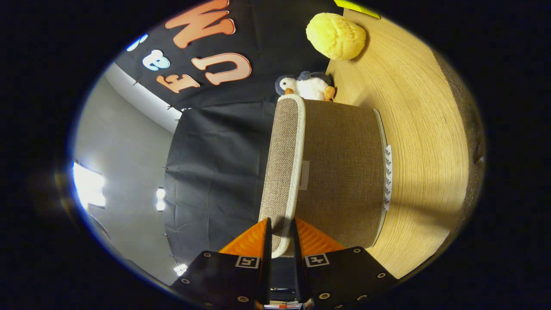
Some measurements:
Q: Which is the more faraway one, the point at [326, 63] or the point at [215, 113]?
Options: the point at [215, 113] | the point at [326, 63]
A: the point at [215, 113]
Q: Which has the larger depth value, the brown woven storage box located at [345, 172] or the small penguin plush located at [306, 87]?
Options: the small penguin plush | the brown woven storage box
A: the small penguin plush
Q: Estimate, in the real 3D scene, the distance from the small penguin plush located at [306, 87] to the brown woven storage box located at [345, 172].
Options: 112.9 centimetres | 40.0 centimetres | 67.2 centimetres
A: 40.0 centimetres
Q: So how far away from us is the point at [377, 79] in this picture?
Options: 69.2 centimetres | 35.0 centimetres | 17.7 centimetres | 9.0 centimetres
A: 17.7 centimetres
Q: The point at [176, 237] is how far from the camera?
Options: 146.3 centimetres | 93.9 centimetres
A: 93.9 centimetres
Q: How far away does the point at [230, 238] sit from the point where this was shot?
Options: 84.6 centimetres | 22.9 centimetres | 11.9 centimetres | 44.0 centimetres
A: 84.6 centimetres
